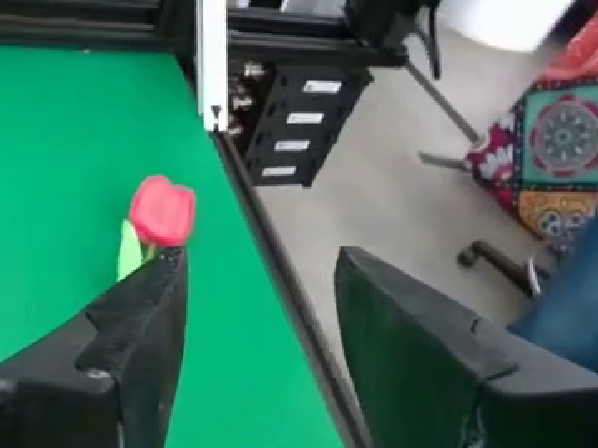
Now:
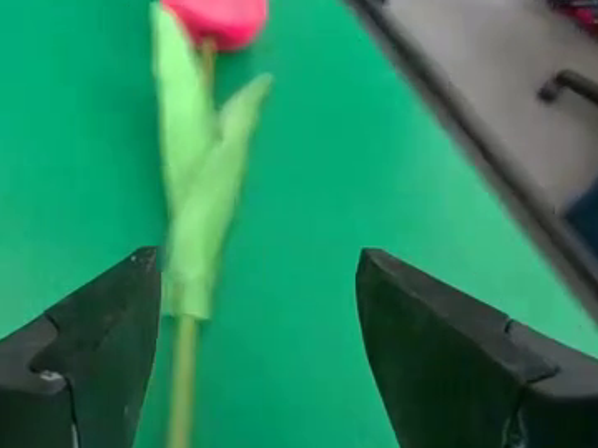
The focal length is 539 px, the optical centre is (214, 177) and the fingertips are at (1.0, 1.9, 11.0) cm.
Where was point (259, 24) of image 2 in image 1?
[185, 236]
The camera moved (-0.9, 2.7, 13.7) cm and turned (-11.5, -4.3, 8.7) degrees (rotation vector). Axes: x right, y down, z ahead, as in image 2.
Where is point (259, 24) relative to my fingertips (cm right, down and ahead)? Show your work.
In image 1: (185, 236)
Lens distortion: small
Without the rotation = (185, 236) rotated by (11.5, 4.3, -8.7) degrees = (226, 128)
Shift in y = 128 − 24 = 104 px
Pixels from centre = 128 − 177 = -49 px
Depth = (focal length × move down − pixels from centre × move ahead) ÷ shift = (539 × 2.7 − (-49) × 13.7) ÷ 104 = (1455.3 − (-671.3)) ÷ 104 = 2126.6 ÷ 104 = 20.4 cm
Right of the camera = (x − centre x) × depth ÷ focal length = (259 − 214) × 20.4 ÷ 539 = 1.7 cm
Down from the camera = (y − centre y) × depth ÷ focal length = (24 − 177) × 20.4 ÷ 539 = -5.8 cm
From the fingertips = (right, down, depth) − fingertips = (1.7, -5.8, 20.4) − (1.0, 1.9, 11.0) = (0.7, -7.7, 9.4) cm
Would the fingertips close on that exact spot? no
